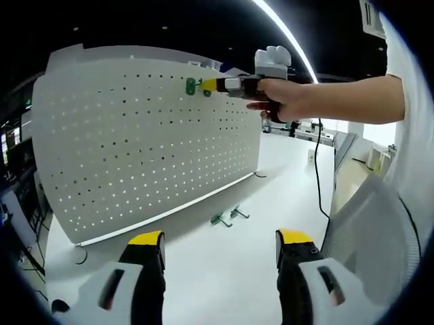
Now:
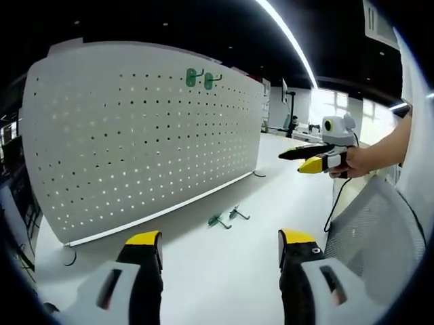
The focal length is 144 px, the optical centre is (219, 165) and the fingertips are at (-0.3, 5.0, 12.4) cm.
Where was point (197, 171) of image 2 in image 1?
[200, 174]
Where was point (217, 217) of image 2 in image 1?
[219, 216]
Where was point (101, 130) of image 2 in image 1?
[109, 139]
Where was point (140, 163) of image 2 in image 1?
[146, 168]
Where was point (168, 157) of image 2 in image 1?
[172, 161]
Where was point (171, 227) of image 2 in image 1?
[176, 227]
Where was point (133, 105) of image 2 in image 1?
[137, 115]
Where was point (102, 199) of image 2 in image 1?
[112, 201]
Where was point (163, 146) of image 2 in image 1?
[166, 152]
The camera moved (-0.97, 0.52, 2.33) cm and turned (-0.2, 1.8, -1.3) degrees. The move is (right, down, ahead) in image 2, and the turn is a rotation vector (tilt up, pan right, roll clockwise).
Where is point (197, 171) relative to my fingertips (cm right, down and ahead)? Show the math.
Match in image 1: (200, 174)
Lens distortion: small
Without the rotation = (200, 174) rotated by (0.2, -1.8, 1.3) degrees = (195, 173)
Shift in x = 195 − 197 = -2 px, too small to triangulate
Depth by eye ≈ 37.0 cm
Right of the camera = (x − centre x) × depth / focal length = (197 − 219) × 37.0 / 144 = -5.7 cm
Down from the camera = (y − centre y) × depth / focal length = (171 − 165) × 37.0 / 144 = 1.5 cm
Offset = (right, down, depth) − fingertips = (-5.7, 1.5, 37.0) − (-0.3, 5.0, 12.4) = (-5.4, -3.5, 24.6) cm
Between the fingers? no
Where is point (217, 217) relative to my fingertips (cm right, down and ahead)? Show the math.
Match in image 1: (219, 216)
Lens distortion: small
Without the rotation = (219, 216) rotated by (0.2, -1.8, 1.3) degrees = (213, 215)
Shift in x = 213 − 217 = -4 px, too small to triangulate
Depth by eye ≈ 31.7 cm
Right of the camera ≈ -0.4 cm
Down from the camera ≈ 11.9 cm
Offset = (right, down, depth) − fingertips = (-0.4, 11.9, 31.7) − (-0.3, 5.0, 12.4) = (-0.1, 6.9, 19.3) cm
Between the fingers? no
